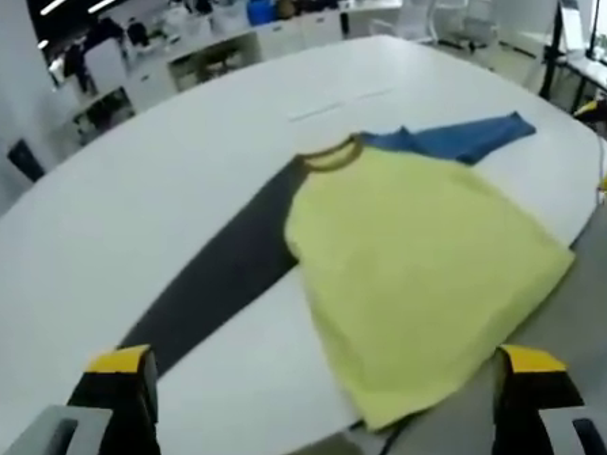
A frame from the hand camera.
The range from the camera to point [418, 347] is 27 cm.
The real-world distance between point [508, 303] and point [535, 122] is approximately 54 cm.
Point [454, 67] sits 78 cm from the camera.
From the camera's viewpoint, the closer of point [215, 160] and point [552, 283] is point [552, 283].
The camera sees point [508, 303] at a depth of 27 cm.
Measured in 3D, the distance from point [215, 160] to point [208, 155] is 4 cm.
